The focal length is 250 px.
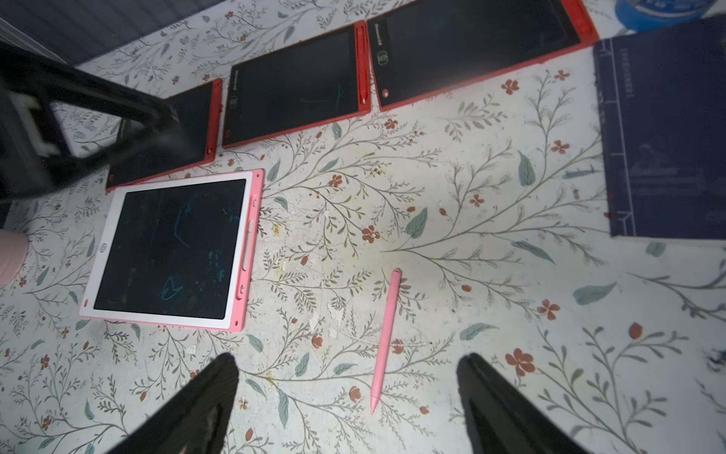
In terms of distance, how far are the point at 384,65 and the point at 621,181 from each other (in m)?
0.260

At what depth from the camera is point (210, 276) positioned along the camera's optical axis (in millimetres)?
313

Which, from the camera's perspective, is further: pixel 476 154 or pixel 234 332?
pixel 234 332

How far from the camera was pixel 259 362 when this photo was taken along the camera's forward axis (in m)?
0.271

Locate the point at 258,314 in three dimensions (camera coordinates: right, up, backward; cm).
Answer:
(-10.5, -9.7, -28.6)

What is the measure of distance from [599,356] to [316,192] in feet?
0.938

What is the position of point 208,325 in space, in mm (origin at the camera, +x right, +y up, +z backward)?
(-166, -112, -296)

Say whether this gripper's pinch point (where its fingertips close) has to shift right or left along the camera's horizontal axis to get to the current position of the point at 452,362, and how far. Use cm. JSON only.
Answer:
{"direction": "right", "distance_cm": 8.6}

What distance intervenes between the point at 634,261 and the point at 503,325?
10.9 cm

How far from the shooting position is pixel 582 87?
0.806ft

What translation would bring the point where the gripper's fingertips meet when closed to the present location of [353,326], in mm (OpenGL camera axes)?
(1, -46, -157)

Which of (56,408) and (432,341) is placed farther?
(56,408)

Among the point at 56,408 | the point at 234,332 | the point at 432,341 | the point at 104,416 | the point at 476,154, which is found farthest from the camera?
the point at 56,408

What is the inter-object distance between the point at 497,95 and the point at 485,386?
280 millimetres

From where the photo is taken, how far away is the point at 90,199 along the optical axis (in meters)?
0.432

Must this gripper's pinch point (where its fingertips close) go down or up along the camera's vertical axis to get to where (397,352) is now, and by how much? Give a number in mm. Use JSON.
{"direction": "down", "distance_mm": 61}

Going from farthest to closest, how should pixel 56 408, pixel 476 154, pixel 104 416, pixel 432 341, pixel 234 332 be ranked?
pixel 56 408, pixel 104 416, pixel 234 332, pixel 476 154, pixel 432 341

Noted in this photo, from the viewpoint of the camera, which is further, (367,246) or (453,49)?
(453,49)

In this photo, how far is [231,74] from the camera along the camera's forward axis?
15.77 inches

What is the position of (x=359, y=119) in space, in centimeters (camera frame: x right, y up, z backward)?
(0.9, 11.8, -31.3)

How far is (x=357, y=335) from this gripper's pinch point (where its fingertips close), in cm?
16.2

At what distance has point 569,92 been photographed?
0.248m

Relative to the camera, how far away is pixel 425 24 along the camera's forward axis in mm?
315

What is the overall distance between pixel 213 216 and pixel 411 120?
0.903 feet

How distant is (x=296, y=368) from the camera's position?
258mm

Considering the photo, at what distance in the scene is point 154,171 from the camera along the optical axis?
1.289 feet

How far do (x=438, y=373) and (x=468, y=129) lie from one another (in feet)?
0.738
